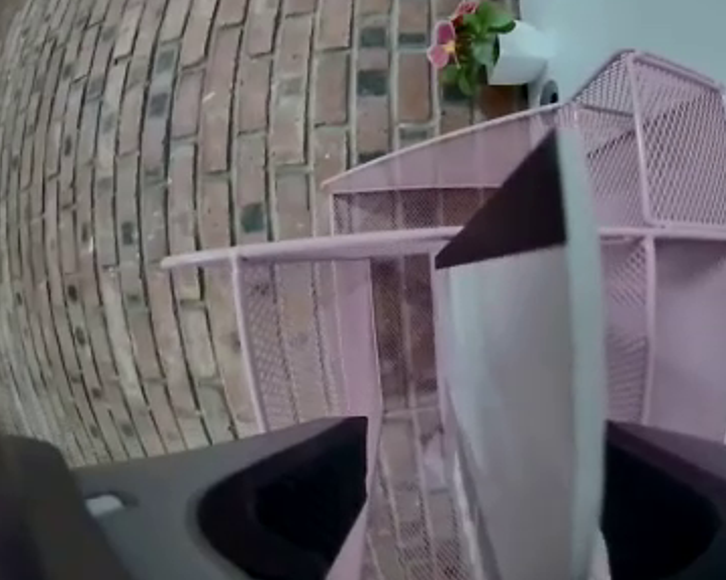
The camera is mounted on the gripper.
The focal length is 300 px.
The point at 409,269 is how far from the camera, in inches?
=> I'd say 16.5 inches.
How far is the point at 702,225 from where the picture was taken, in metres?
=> That's 0.082 metres.
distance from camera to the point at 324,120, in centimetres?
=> Roughly 41.1 centimetres from the viewpoint.
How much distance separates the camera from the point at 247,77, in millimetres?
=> That's 418 millimetres.
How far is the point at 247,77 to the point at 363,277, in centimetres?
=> roughly 34.8 centimetres
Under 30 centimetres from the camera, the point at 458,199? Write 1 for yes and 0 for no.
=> 0
